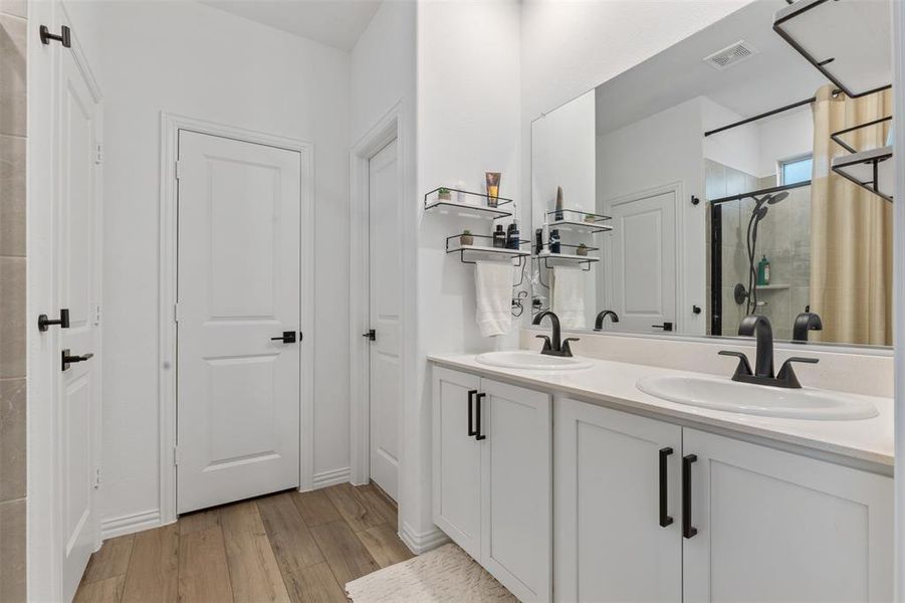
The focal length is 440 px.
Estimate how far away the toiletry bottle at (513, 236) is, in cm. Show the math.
Opposite edges: (514, 220), (514, 249)
Physical span: about 14.7 cm
Apparent span = 249 - 220 = 29 px
Depth = focal length * physical span / apparent span = 440 * 14.7 / 29 = 223.0 cm
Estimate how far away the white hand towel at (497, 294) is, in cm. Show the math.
Opposite edges: (495, 261), (491, 337)
Physical span: about 36.6 cm
Apparent span = sqrt((495 - 491)^2 + (337 - 261)^2) = 76 px
Depth = focal length * physical span / apparent span = 440 * 36.6 / 76 = 211.9 cm
